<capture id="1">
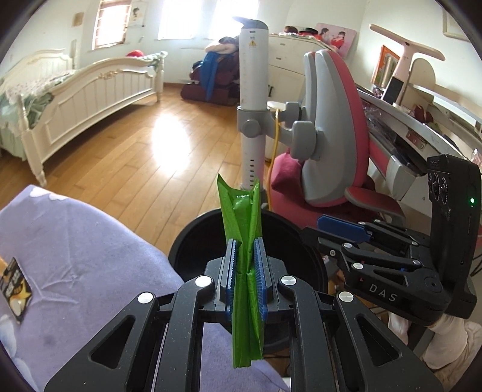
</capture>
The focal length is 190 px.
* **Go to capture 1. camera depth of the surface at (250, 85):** 0.42 metres.
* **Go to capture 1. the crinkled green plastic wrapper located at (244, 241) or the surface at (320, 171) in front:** The crinkled green plastic wrapper located at (244, 241).
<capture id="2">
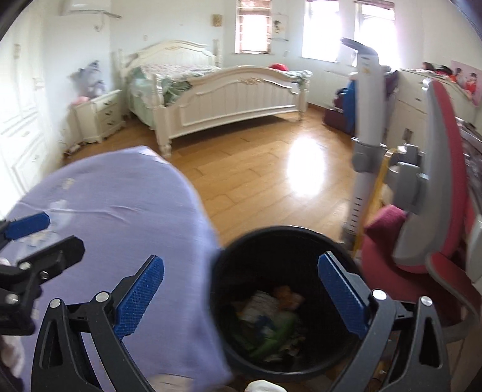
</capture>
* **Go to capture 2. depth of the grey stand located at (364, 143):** 0.41 metres.
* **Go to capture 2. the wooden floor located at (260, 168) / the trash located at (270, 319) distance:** 1.13 metres.
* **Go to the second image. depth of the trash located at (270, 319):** 0.41 metres.
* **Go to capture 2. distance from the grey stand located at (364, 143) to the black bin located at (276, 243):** 0.34 metres.
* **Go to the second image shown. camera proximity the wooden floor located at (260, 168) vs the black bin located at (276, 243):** The black bin.
